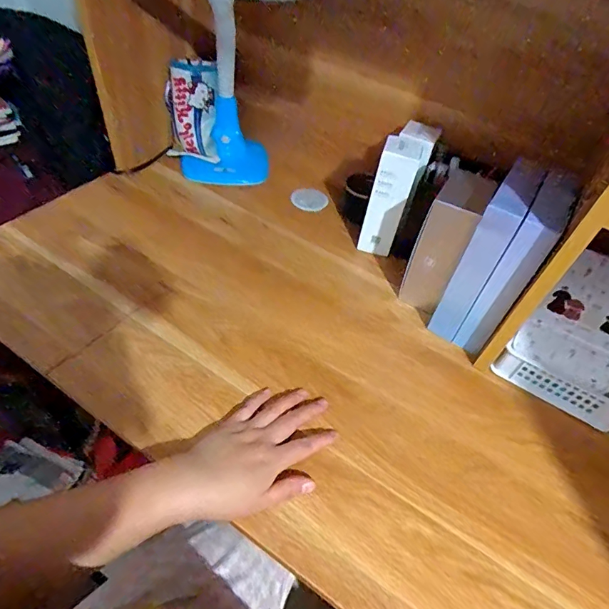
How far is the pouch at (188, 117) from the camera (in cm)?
71.4
